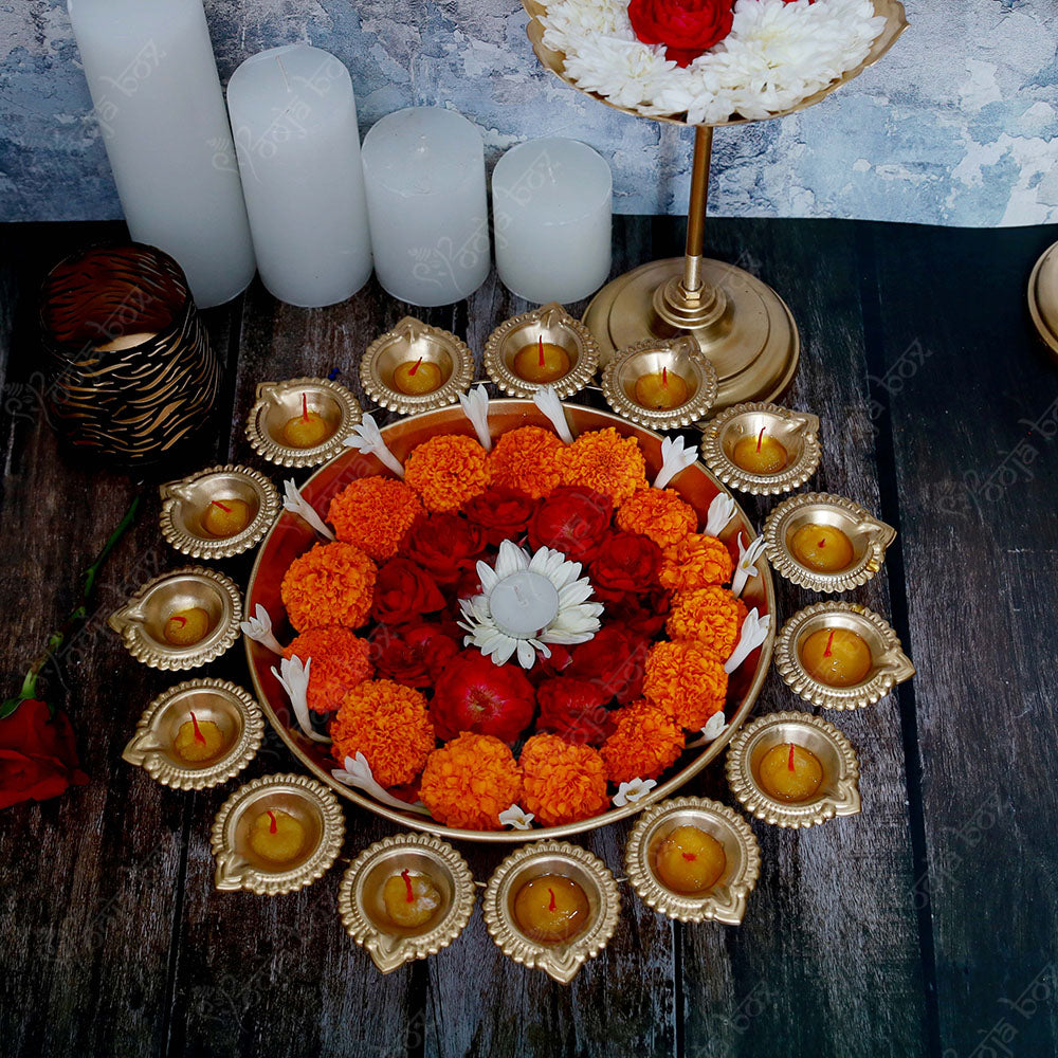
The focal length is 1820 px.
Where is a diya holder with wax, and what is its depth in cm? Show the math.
Position in the image: (197, 734)
Edge pixels: (126, 760), (260, 711)
Apparent span = √((260 - 126)² + (760 - 711)²) = 143 px
Actual span ≈ 7.6 cm
Distance = focal length × actual span / apparent span = 1820 × 7.6 / 143 = 96.7 cm
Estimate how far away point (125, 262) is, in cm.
105.2
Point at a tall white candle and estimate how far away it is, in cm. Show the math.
Position in the image: (302, 174)
Edge pixels: (283, 49), (323, 303)
Apparent span = √((323 - 283)² + (303 - 49)²) = 257 px
Actual span ≈ 15.5 cm
Distance = focal length × actual span / apparent span = 1820 × 15.5 / 257 = 109.8 cm
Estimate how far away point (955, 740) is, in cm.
101.9
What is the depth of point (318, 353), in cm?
115.8
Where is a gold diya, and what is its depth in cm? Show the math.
Position in the image: (565, 900)
Edge pixels: (496, 868), (604, 947)
Apparent span = √((604 - 496)² + (947 - 868)²) = 134 px
Actual span ≈ 6.7 cm
Distance = focal length × actual span / apparent span = 1820 × 6.7 / 134 = 91.0 cm
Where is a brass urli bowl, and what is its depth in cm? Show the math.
Position in the image: (401, 445)
Edge pixels: (249, 598), (773, 606)
Apparent span = √((773 - 249)² + (606 - 598)²) = 524 px
Actual span ≈ 29.3 cm
Distance = focal length × actual span / apparent span = 1820 × 29.3 / 524 = 101.8 cm
